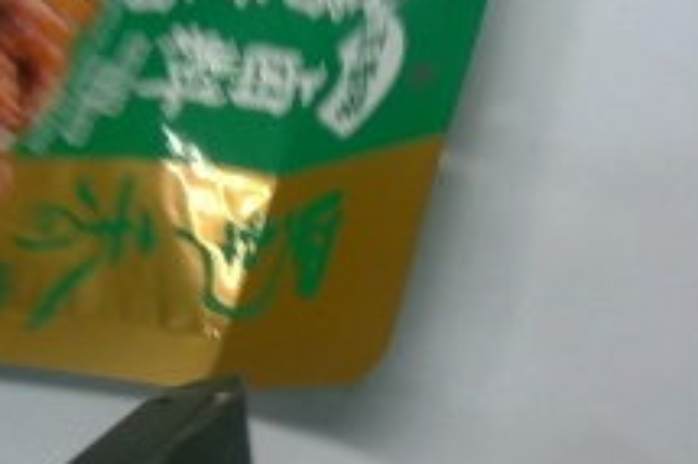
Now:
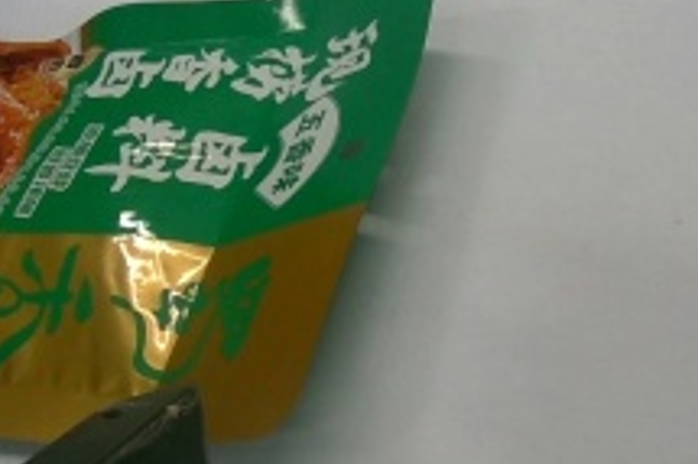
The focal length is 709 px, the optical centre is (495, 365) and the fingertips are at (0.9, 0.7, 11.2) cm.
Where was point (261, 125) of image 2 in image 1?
[318, 45]
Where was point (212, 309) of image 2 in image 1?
[282, 245]
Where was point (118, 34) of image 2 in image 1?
out of view
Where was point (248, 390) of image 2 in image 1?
[330, 332]
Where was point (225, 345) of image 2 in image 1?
[300, 283]
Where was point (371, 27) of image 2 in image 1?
out of view
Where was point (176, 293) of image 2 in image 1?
[242, 227]
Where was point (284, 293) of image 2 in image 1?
[359, 230]
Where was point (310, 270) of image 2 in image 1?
[386, 207]
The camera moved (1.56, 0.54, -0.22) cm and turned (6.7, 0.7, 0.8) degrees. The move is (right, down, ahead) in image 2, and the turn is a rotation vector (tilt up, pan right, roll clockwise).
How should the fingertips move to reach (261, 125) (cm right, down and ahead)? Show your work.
In image 1: (318, 45)
Lens distortion: small
With the camera's turn undone = (318, 45) rotated by (-6.7, -0.7, -0.8) degrees = (313, 142)
Shift in x = 313 - 261 = 52 px
Pixels from centre = 313 - 495 = -182 px
Depth = (focal length * move right - pixels from centre * move ahead) / shift = (709 * 1.56 - (-182) * (-0.22)) / 52 = (1106.04 - 40.04) / 52 = 1066 / 52 = 20.5 cm
Right of the camera = (x - centre x) * depth / focal length = (261 - 495) * 20.5 / 709 = -6.8 cm
Down from the camera = (y - centre y) * depth / focal length = (125 - 365) * 20.5 / 709 = -6.9 cm
From the fingertips = (right, down, depth) - fingertips = (-6.8, -6.9, 20.5) - (0.9, 0.7, 11.2) = (-7.7, -7.6, 9.3) cm
Would closing now pinch that exact spot? no
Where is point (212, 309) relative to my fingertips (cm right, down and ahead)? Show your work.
In image 1: (282, 245)
Lens distortion: small
With the camera's turn undone = (282, 245) rotated by (-6.7, -0.7, -0.8) degrees = (274, 332)
Shift in x = 274 - 212 = 62 px
Pixels from centre = 274 - 495 = -221 px
Depth = (focal length * move right - pixels from centre * move ahead) / shift = (709 * 1.56 - (-221) * (-0.22)) / 62 = (1106.04 - 48.62) / 62 = 1057.42 / 62 = 17.1 cm
Right of the camera = (x - centre x) * depth / focal length = (212 - 495) * 17.1 / 709 = -6.8 cm
Down from the camera = (y - centre y) * depth / focal length = (309 - 365) * 17.1 / 709 = -1.4 cm
From the fingertips = (right, down, depth) - fingertips = (-6.8, -1.4, 17.1) - (0.9, 0.7, 11.2) = (-7.7, -2.1, 5.9) cm
Would closing now pinch that exact spot? no
